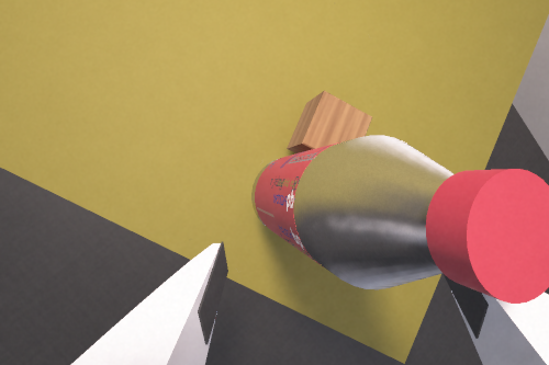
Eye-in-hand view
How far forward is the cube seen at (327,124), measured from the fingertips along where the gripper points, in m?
0.109 m
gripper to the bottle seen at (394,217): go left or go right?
right
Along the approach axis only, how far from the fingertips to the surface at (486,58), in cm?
23.7 cm
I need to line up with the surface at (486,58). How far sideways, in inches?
right by 6.9 in
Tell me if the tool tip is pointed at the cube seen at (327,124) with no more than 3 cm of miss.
yep
